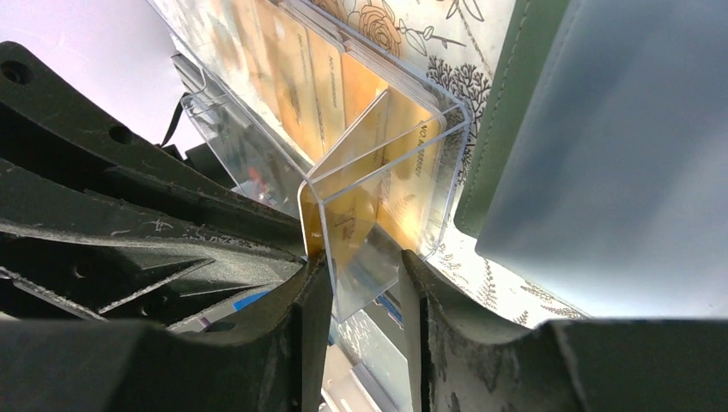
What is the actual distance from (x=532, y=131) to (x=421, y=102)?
0.215 ft

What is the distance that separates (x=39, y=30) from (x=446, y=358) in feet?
2.30

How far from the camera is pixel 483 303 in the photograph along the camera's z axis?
7.20 inches

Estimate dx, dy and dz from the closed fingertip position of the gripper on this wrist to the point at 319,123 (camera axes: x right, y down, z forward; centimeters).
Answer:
(-2.6, -6.8, 6.2)

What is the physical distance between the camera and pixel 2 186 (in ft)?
0.34

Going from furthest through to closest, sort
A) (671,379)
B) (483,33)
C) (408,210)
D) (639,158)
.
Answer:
1. (408,210)
2. (483,33)
3. (639,158)
4. (671,379)

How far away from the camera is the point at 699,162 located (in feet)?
0.21

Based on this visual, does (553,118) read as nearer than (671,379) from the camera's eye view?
No

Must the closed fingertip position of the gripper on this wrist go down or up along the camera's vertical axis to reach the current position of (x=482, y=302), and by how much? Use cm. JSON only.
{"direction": "down", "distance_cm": 2.7}

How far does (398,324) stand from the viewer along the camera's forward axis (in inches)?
11.54

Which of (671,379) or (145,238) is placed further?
(145,238)

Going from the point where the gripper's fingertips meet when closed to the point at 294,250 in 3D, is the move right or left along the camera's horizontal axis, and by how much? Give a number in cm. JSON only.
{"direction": "left", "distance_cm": 2.8}

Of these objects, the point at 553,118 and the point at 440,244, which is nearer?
the point at 553,118

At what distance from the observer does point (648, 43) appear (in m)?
0.06

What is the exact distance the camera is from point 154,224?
0.12 m

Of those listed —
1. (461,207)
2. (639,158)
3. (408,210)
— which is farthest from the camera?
(408,210)

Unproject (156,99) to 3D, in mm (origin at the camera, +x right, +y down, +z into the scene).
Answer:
(-371, -196, 648)

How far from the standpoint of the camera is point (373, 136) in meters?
0.14

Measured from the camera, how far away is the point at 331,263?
5.32 inches

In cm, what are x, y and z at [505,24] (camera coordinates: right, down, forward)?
(3.7, -5.1, 10.0)

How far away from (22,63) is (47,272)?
0.07 metres

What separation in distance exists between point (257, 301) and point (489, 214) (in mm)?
67

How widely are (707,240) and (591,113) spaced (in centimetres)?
3.5

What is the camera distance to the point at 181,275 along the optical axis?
13.5 centimetres

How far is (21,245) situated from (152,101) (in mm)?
625

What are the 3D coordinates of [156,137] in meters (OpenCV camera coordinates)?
(-0.388, -0.134, 0.679)

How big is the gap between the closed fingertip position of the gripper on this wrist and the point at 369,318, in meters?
0.23
